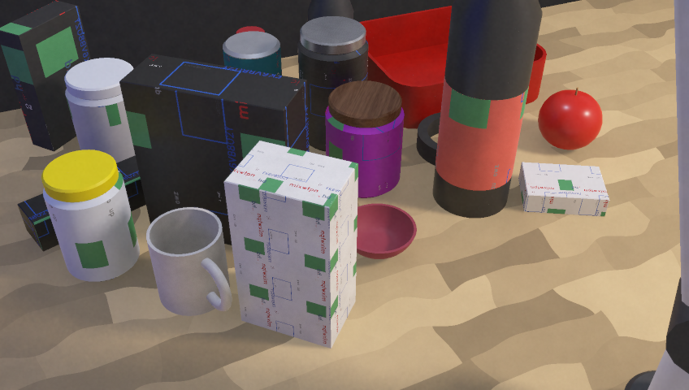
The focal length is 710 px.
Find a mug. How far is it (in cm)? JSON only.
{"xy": [193, 270], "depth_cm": 65.2}
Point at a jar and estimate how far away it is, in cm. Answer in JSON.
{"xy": [91, 214], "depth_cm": 66.5}
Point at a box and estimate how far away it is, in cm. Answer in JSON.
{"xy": [205, 127], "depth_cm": 67.7}
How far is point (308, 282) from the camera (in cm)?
61.3
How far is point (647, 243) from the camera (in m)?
0.773
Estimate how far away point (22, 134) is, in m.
0.936
